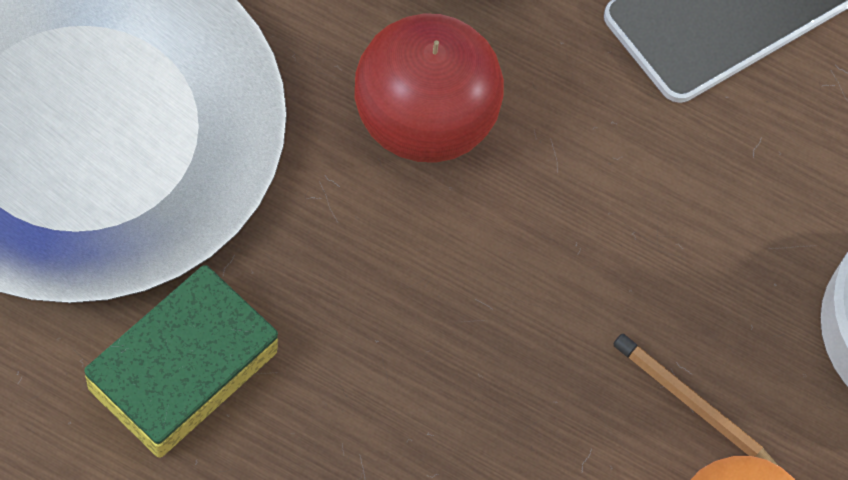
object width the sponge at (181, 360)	2.4 in
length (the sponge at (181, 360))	3.5 in
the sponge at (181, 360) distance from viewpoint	39.4 in
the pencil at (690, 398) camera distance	40.8 in
